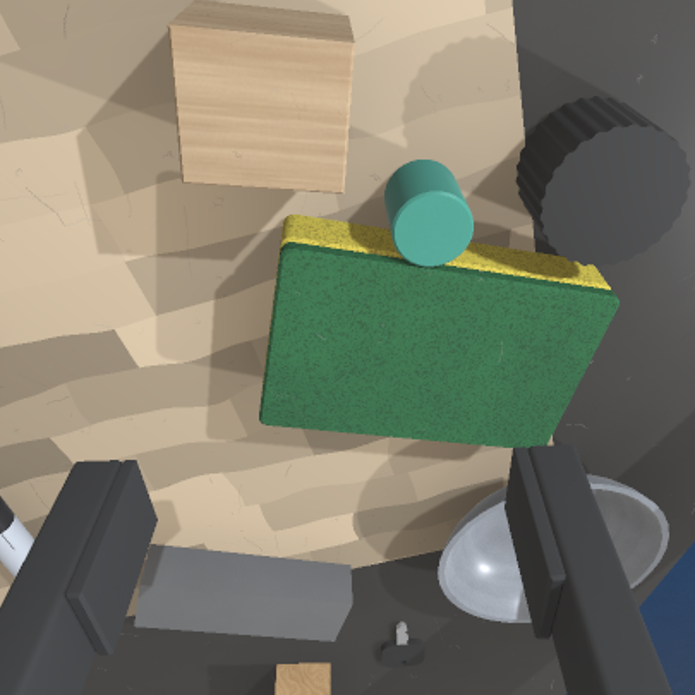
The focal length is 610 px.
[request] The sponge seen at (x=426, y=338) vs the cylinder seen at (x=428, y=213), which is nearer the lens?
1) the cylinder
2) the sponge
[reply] 1
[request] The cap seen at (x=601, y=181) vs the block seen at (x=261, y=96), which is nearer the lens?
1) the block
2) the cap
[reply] 1
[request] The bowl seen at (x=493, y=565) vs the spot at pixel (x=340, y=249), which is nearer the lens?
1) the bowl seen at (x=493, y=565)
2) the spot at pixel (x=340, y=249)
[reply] 2
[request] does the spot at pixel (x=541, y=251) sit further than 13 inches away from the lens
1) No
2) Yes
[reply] 1
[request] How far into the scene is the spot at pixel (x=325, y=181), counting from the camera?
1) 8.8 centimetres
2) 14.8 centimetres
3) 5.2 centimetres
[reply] 2
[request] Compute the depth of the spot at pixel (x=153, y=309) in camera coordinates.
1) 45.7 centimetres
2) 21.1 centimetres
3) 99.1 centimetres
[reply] 2
